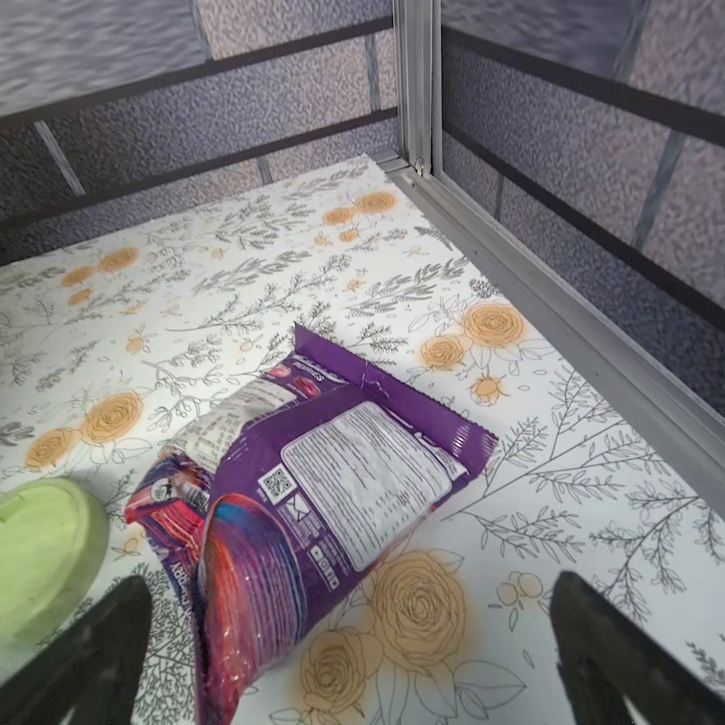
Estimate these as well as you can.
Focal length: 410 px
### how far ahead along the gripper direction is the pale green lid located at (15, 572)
7.3 centimeters

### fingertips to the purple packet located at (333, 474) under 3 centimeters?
No

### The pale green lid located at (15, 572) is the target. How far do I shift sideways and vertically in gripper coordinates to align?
Left 16.5 centimeters / down 8.7 centimeters

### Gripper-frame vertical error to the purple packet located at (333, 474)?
Down 3.1 centimeters

